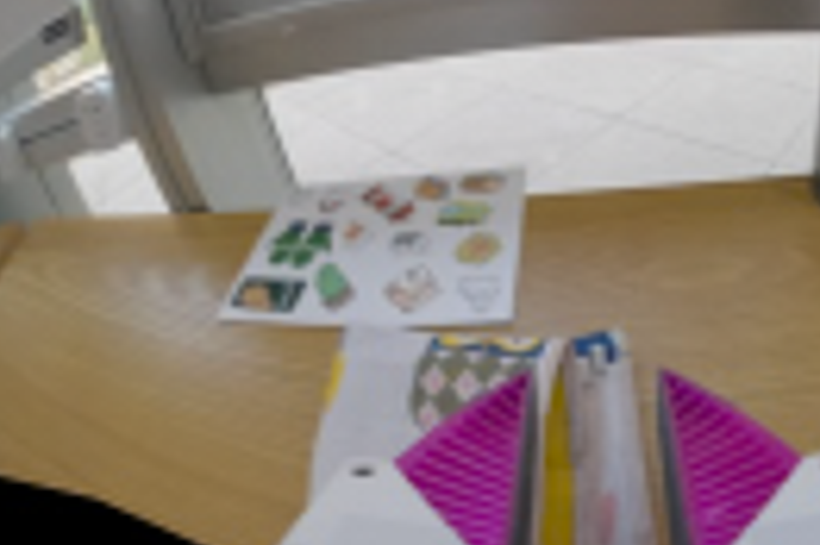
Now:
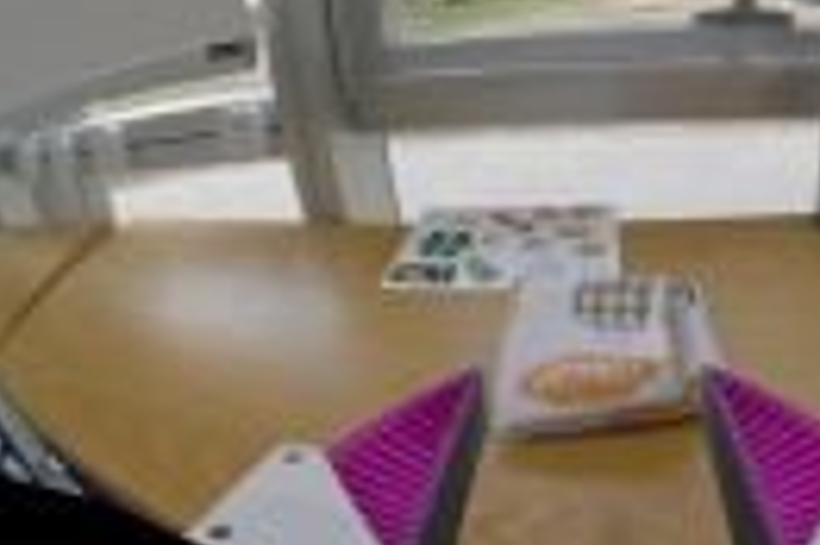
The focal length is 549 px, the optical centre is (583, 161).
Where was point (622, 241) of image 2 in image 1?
[525, 232]
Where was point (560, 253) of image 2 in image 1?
[437, 256]
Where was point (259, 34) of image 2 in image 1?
[84, 4]
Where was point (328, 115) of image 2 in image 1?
[171, 82]
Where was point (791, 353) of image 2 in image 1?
hidden
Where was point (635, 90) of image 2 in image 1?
[543, 6]
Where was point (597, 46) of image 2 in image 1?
out of view
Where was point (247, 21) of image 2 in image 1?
out of view
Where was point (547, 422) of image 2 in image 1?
out of view
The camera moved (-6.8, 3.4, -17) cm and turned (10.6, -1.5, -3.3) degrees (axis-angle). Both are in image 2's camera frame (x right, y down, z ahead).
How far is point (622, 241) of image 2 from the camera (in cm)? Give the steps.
In image 1: (525, 232)
Lens distortion: small
With the camera's turn undone = (525, 232) rotated by (-10.6, 1.5, 3.3) degrees = (530, 335)
Disparity in y = 335 − 241 = 94 px
Pixels from centre = 335 − 161 = 174 px
Depth = (focal length × move down − pixels from centre × move ahead) / disparity = (549 × 3.4 − 174 × (-17)) / 94 = (1866.6 − (-2958)) / 94 = 4824.6 / 94 = 51.3 cm
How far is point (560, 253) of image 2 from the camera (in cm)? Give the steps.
In image 1: (437, 256)
Lens distortion: small
With the camera's turn undone = (437, 256) rotated by (-10.6, 1.5, 3.3) degrees = (437, 355)
Disparity in x = 437 − 560 = -123 px
Pixels from centre = 437 − 583 = -146 px
Depth = (focal length × move right − pixels from centre × move ahead) / disparity = (549 × (-6.8) − (-146) × (-17)) / (-123) = (-3733.2 − 2482) / (-123) = -6215.2 / (-123) = 50.5 cm
